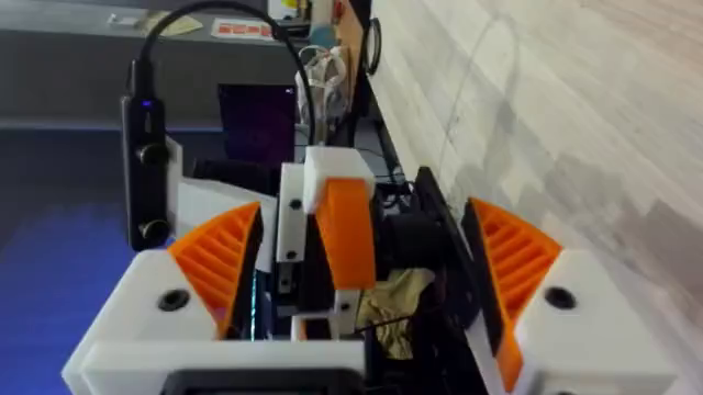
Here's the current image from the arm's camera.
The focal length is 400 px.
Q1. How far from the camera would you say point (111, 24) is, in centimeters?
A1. ~275.4 cm

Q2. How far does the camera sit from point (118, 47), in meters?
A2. ~2.741 m

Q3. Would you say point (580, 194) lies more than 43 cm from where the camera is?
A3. no

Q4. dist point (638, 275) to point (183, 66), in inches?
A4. ~115.0 in

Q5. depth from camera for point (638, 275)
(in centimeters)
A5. ~22.3 cm

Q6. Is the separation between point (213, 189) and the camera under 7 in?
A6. no

